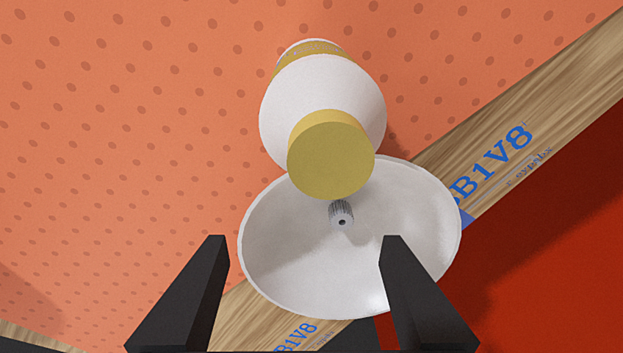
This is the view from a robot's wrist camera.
- Looking down the gripper's axis, how far ahead of the tips is the bowl located at (345, 262)? I need it in cm. Answer in JSON.
- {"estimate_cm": 10.7}
- Tell me whether the bowl located at (345, 262) is left or right of the end effector. Answer in JSON.
- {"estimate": "right"}
- Could you estimate how far point (71, 215) is from the fingertips of the gripper? I need it in cm. Answer in JSON.
- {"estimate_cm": 23.8}
